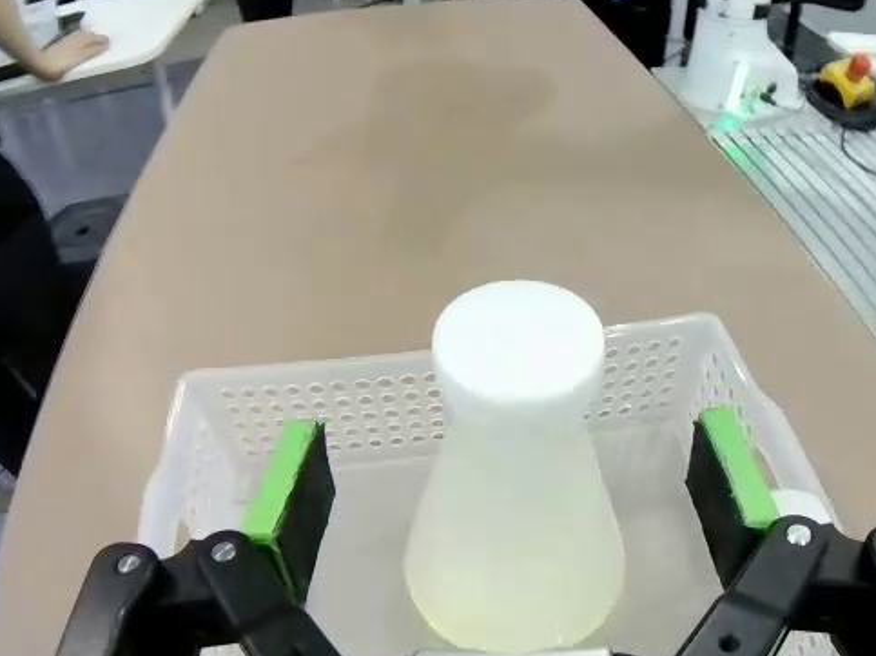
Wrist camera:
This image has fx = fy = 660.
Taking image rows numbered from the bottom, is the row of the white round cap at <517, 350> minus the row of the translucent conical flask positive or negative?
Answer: positive
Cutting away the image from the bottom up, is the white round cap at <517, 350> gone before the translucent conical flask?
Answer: no
